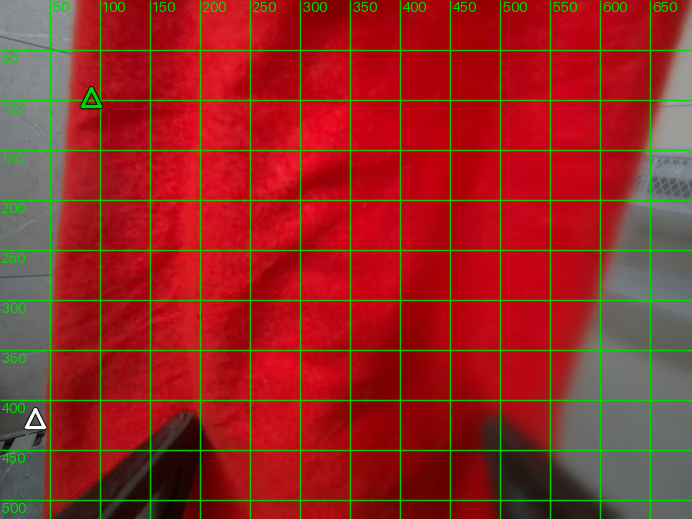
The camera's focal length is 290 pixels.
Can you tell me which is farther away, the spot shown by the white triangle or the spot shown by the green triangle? The spot shown by the white triangle.
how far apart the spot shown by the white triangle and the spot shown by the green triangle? 58.5 cm.
